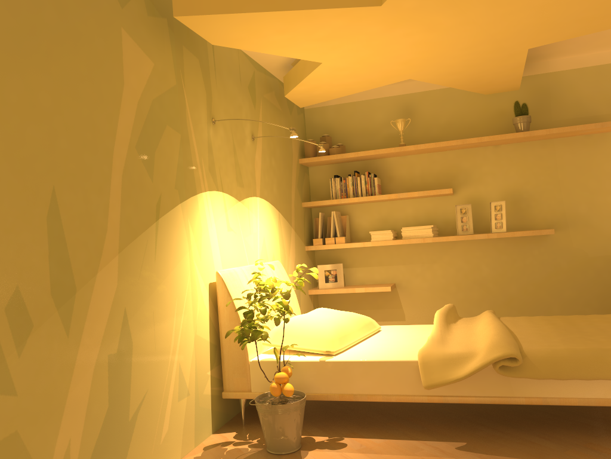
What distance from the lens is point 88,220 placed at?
2.10 meters

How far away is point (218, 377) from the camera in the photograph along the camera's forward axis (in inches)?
120

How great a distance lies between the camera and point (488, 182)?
4647 millimetres

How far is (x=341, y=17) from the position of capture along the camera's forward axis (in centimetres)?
271

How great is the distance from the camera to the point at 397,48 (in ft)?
10.6

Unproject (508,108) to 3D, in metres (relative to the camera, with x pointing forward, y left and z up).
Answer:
(4.59, -1.76, 1.05)

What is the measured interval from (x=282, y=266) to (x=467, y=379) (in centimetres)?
173

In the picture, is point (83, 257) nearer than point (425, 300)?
Yes

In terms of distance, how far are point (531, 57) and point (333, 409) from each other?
128 inches

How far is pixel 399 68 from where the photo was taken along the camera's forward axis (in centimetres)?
362

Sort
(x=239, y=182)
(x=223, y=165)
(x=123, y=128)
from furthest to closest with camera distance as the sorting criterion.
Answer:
(x=239, y=182)
(x=223, y=165)
(x=123, y=128)

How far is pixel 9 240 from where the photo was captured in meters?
1.73

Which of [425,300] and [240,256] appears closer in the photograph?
[240,256]

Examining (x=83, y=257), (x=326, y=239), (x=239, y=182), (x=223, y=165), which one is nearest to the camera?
(x=83, y=257)

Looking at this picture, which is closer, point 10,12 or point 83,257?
point 10,12

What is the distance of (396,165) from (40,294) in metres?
3.61

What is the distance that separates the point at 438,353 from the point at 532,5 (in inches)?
72.7

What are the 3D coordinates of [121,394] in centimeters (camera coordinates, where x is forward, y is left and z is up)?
(221, 77, -69)

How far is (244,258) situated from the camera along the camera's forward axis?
351cm

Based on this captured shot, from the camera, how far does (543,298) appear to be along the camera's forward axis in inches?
178

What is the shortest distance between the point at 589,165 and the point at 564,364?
8.42ft

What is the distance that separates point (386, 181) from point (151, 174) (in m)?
2.80

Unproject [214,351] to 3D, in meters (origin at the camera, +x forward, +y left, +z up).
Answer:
(3.02, 0.52, -0.70)
